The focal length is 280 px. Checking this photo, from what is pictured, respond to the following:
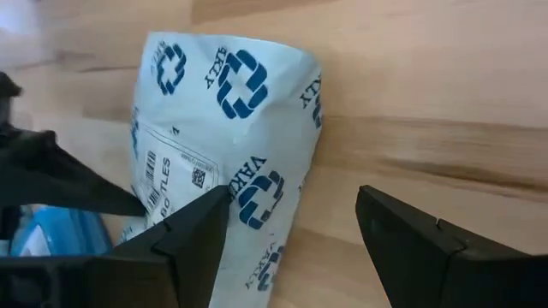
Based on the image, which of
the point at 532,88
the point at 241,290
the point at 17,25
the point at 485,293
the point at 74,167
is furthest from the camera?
the point at 17,25

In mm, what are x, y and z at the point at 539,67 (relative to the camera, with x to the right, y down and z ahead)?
(90, -29, 93)

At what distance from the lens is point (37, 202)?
156 mm

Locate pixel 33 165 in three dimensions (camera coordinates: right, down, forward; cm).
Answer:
(-13.3, 0.7, 15.4)

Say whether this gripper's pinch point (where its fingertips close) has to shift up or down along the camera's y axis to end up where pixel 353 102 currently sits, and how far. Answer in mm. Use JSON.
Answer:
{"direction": "up", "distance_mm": 42}

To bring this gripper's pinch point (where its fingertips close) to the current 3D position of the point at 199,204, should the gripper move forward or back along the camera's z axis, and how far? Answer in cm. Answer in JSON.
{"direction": "back", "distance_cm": 2.3}

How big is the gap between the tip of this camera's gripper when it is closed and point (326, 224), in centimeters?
3.8

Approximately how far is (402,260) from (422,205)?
0.047 meters

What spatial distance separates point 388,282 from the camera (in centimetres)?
8.5

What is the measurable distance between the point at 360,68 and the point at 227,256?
0.102m

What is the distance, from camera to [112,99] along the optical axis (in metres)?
0.240

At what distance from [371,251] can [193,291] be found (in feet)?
0.192

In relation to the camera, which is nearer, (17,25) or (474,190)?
(474,190)

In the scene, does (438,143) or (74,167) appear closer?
(438,143)

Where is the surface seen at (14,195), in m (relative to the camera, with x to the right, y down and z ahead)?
(-0.140, 0.023, 0.150)

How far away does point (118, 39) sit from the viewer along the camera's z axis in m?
0.230

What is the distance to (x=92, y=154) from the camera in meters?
0.265

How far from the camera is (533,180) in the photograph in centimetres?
9.5

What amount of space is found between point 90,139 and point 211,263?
0.244m

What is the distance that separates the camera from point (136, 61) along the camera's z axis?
21.7cm

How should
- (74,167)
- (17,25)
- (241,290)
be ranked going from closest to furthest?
(241,290) → (74,167) → (17,25)

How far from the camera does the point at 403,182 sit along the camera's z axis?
11.8 centimetres

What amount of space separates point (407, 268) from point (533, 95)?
0.248 feet

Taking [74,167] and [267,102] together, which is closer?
[267,102]

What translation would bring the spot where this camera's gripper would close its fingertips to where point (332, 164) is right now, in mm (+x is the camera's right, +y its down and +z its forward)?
(19, -13, 26)

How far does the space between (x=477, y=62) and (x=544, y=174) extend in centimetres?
4.5

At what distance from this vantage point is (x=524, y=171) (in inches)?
3.80
